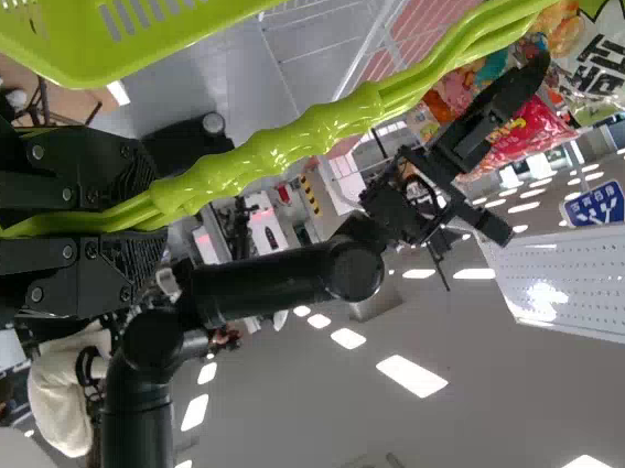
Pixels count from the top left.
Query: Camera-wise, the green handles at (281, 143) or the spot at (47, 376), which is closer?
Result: green handles at (281, 143)
